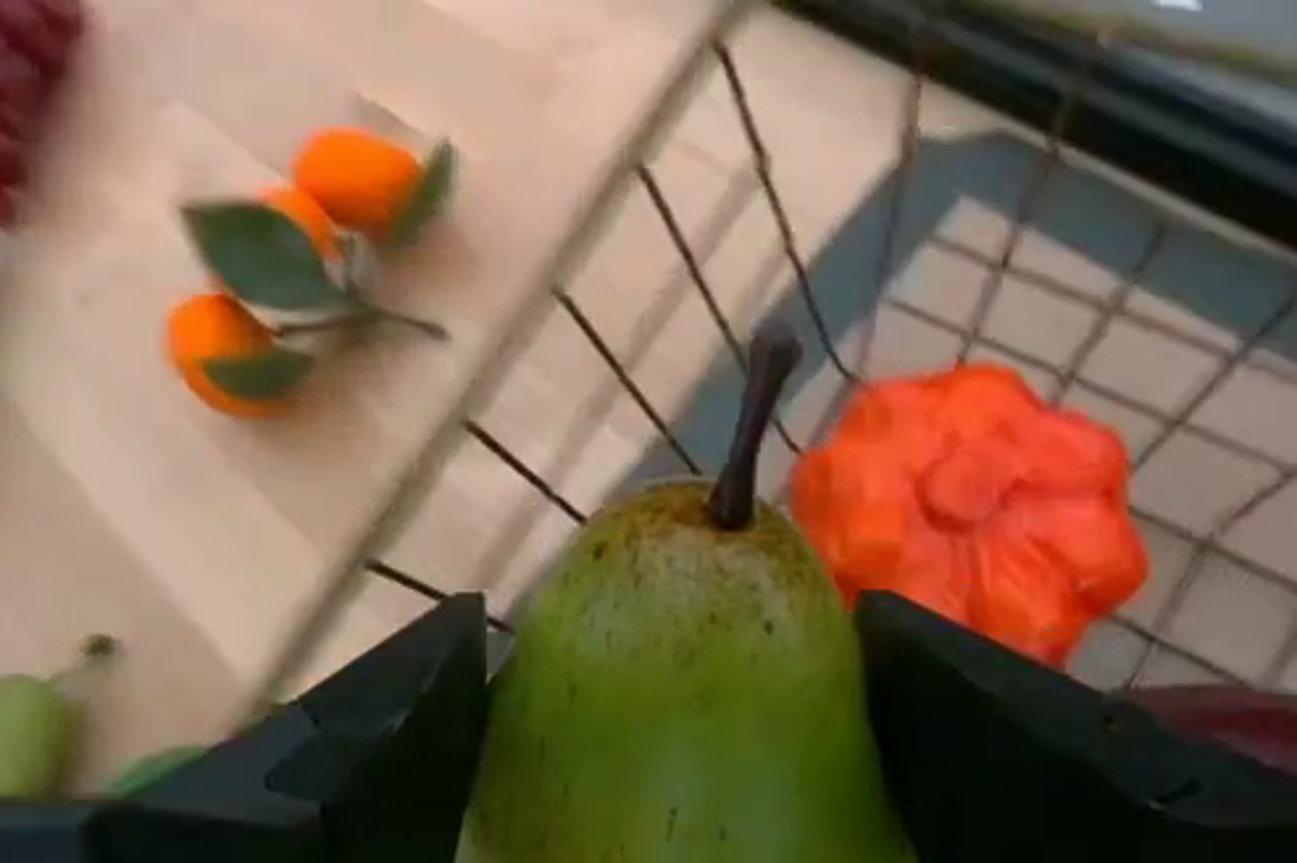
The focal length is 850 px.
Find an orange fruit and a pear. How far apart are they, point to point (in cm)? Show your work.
Orange fruit: pixel (356, 169), depth ≈ 28.2 cm
Pear: pixel (682, 819), depth ≈ 8.0 cm
Offset across the image ≈ 16.0 cm
Depth offset = 28.2 - 8.0 = 20.2 cm
Distance = √(offset across the image² + depth offset²) = √(16.0² + 20.2²) = 25.8 cm
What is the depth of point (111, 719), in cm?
28.4
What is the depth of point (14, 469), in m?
0.328
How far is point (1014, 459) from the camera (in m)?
0.182
